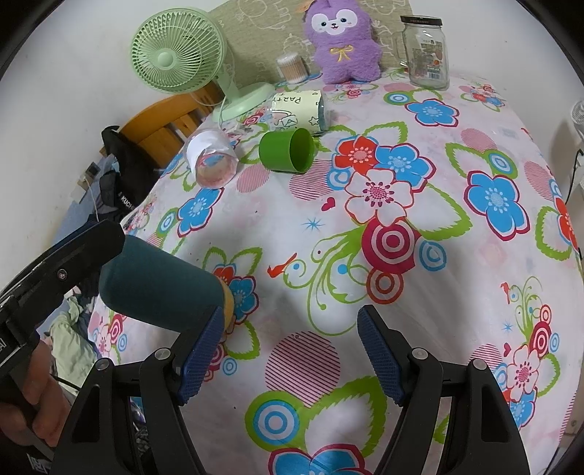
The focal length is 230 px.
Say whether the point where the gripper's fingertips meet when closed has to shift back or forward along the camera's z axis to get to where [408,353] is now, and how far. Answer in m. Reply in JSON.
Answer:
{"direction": "back", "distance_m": 0.058}

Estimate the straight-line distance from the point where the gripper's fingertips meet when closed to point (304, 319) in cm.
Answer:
4.7

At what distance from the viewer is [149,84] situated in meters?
0.33

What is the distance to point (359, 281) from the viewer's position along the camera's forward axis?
16.9 centimetres

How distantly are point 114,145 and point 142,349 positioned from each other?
2.932ft

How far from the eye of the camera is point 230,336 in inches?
7.35

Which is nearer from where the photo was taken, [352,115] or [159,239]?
[352,115]

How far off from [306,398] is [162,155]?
1.07m

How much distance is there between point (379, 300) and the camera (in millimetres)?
156

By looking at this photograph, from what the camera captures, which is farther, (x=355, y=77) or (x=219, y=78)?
(x=219, y=78)

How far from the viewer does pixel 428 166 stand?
0.19 metres

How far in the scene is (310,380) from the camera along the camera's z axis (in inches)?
5.75

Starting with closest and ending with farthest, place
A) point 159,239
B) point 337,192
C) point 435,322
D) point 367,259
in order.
point 435,322 → point 367,259 → point 337,192 → point 159,239

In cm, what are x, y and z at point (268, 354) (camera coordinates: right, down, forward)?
(-1.8, 8.4, 16.7)

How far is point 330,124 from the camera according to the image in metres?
0.28

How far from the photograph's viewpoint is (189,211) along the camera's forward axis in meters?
0.31

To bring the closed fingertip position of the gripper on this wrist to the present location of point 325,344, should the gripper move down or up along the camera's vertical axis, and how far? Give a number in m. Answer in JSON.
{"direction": "down", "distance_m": 0.033}

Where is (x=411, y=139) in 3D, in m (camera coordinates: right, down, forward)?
(0.147, -0.135, 0.220)

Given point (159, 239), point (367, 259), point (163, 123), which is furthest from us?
point (163, 123)

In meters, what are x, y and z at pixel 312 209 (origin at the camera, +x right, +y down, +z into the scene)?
(0.023, -0.040, 0.221)

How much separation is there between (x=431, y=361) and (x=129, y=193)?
1.08m

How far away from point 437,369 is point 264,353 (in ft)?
0.46

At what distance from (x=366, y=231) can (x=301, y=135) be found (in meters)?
0.13

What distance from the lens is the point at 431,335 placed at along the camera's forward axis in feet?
0.42

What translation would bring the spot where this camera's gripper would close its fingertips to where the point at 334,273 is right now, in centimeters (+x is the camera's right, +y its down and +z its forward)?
(3.5, -1.8, 5.1)

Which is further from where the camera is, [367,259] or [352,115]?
[352,115]

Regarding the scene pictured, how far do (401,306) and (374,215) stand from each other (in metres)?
0.09
